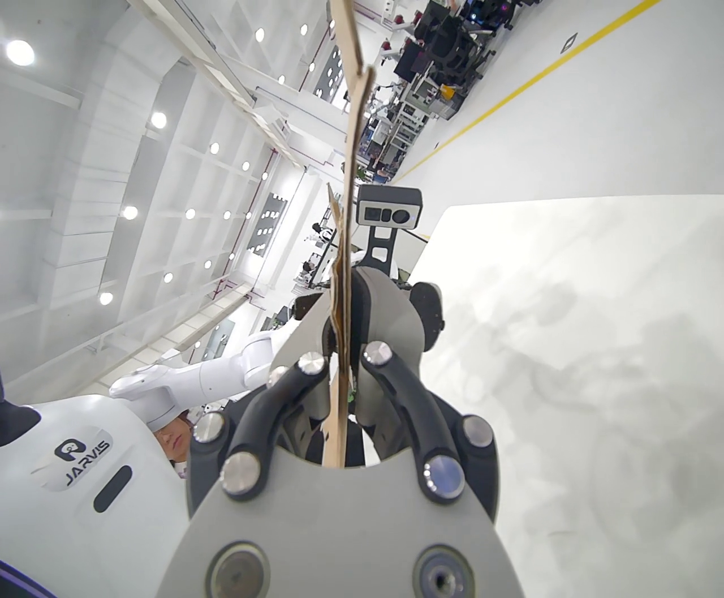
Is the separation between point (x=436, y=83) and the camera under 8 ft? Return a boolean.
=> false
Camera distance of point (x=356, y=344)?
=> 0.3 ft from the camera.
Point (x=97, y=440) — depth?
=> It's about 1.1 ft away.
